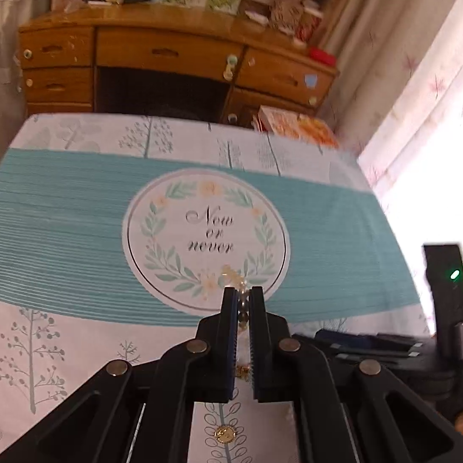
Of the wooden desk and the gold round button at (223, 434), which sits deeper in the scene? the wooden desk
